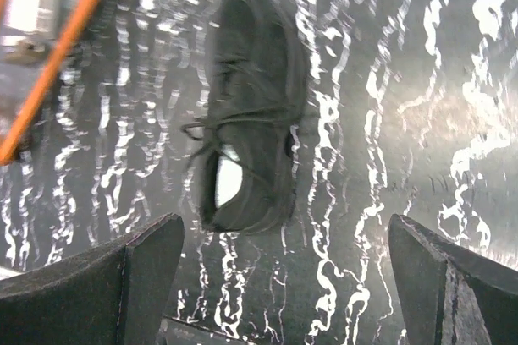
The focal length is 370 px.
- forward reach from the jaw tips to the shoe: 9.9 in
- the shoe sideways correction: 1.4 in left
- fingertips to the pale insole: 9.7 in
